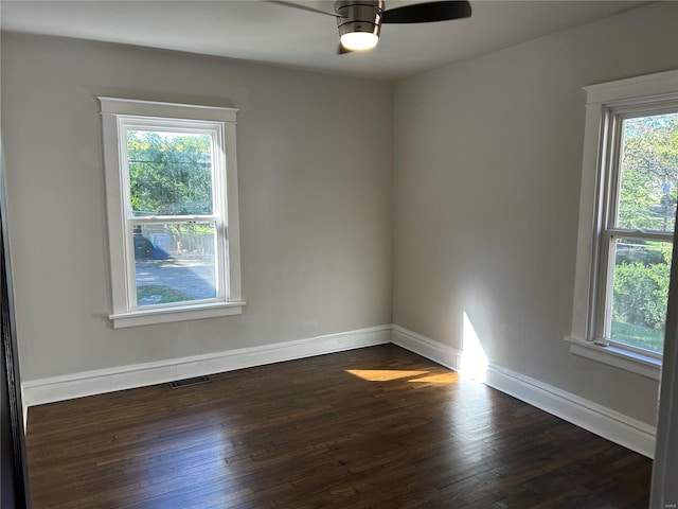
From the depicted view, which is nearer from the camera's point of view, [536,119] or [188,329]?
[536,119]

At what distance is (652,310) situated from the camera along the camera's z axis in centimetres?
280

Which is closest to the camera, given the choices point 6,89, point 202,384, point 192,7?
point 192,7

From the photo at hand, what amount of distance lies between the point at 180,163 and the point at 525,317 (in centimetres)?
287

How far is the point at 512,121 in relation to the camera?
3.46m

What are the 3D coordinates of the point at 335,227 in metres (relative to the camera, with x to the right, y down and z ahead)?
(-0.03, -0.25, 4.48)

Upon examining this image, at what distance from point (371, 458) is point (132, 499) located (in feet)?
4.15

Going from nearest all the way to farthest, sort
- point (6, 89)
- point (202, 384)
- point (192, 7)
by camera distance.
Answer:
point (192, 7)
point (6, 89)
point (202, 384)

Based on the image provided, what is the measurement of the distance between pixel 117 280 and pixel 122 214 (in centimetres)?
49

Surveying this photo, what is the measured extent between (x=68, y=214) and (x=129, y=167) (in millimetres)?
549

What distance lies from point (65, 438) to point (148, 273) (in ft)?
4.24

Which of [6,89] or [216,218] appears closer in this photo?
[6,89]

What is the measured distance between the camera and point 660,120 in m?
2.70

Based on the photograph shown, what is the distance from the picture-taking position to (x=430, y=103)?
4.18 m

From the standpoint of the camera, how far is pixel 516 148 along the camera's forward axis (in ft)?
11.3

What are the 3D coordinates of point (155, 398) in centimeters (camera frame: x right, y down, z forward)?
(-136, 106, 357)

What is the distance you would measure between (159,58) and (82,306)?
192 centimetres

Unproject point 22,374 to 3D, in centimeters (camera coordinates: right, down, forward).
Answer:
(-222, 84, 339)

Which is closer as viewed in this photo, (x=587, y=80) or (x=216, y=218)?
(x=587, y=80)

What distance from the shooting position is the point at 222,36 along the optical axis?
317cm

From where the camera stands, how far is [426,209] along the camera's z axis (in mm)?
4324

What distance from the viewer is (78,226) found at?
346 centimetres

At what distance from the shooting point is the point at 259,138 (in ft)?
13.2
